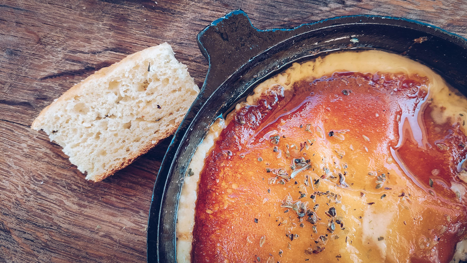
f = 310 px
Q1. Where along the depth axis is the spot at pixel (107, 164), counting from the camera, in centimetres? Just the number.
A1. 14.9

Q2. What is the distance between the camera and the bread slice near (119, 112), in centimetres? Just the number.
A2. 14.4

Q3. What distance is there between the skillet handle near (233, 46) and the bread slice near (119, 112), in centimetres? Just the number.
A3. 6.4

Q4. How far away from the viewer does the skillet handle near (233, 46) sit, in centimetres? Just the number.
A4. 11.8

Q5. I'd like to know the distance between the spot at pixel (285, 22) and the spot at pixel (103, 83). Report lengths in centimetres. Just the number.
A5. 9.1

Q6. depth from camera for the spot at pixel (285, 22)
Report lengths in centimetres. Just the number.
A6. 14.9

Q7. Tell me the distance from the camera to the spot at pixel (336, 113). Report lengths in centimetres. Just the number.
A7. 12.6

